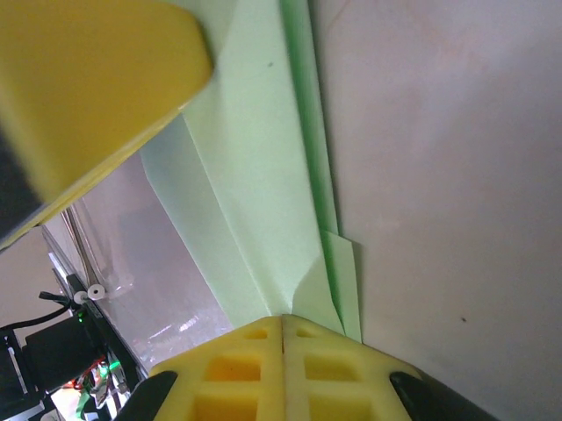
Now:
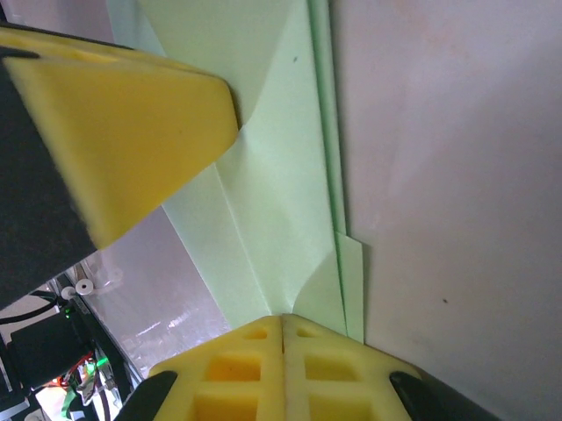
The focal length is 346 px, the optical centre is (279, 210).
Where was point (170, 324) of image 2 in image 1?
[180, 329]
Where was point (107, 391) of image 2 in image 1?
[120, 395]
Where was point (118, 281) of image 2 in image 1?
[128, 286]
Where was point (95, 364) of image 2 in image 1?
[107, 367]
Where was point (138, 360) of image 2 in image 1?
[149, 363]
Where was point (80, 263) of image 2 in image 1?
[90, 268]
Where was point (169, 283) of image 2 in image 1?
[179, 290]
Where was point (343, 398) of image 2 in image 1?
on the gripper
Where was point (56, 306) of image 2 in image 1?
[70, 310]
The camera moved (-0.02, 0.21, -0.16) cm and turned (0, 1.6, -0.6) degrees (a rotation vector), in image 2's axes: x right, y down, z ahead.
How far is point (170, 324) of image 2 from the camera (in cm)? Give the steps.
Match in image 1: (180, 329)
Lens distortion: small
Without the rotation = (180, 329) rotated by (0, -1.6, 0.6) degrees = (168, 329)
Parallax in y = 329 − 324 = 5 px, too small to triangulate
Depth by eye ≈ 17.0 cm
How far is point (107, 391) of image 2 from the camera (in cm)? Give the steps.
Match in image 1: (120, 395)
Lens distortion: small
Without the rotation = (120, 395) rotated by (0, -1.6, 0.6) degrees = (106, 396)
Parallax in y = 396 − 391 = 5 px, too small to triangulate
Depth by eye ≈ 37.0 cm
